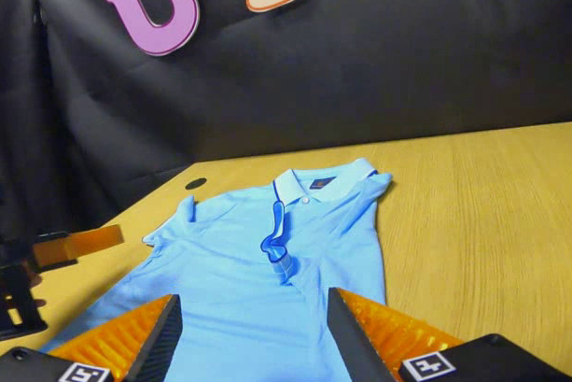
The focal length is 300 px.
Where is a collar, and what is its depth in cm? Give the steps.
Position in the image: (348, 173)
Edges: (275, 190), (371, 175)
Size in pixels = sqrt((371 - 275)^2 + (190 - 175)^2) = 97 px
Physical size: about 15.5 cm
Distance from the camera = focal length * physical size / size in pixels = 300 * 15.5 / 97 = 47.9 cm
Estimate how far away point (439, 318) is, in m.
0.172
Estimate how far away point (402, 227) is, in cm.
29.7
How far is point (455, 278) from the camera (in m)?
0.200
